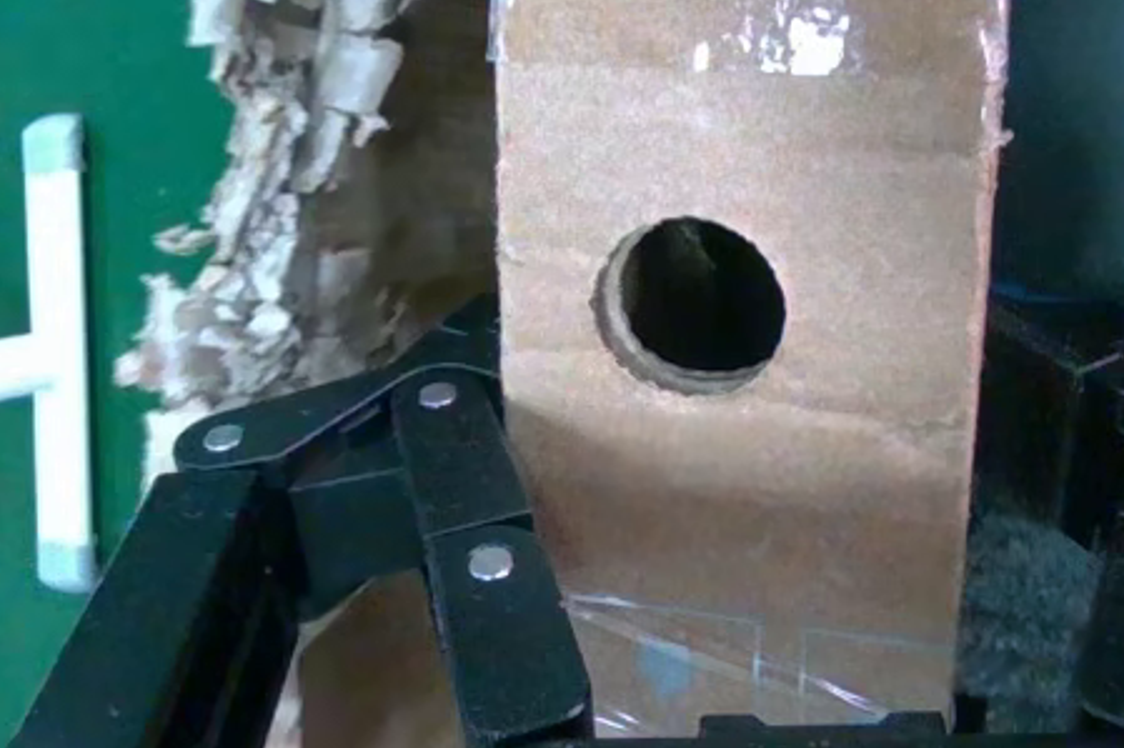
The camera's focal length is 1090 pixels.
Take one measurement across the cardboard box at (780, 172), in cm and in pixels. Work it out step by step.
Physical size ≈ 5.2 cm
Edge pixels: (499, 172), (992, 172)
Apparent size = 992 - 499 = 493 px
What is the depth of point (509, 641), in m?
0.09
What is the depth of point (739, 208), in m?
0.11
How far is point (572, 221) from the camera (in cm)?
11.9
